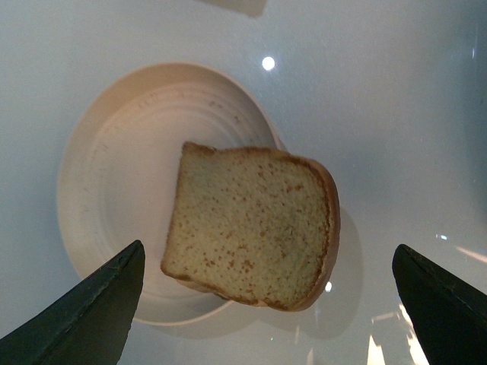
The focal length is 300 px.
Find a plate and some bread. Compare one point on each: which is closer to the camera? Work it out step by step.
Plate: pixel (120, 163), depth ~ 29.1 cm
Bread: pixel (253, 236), depth ~ 20.5 cm
Comparison: 20.5 < 29.1
Closer to the camera: bread
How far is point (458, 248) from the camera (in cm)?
21.6
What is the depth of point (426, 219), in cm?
22.4
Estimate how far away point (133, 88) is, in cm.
27.9
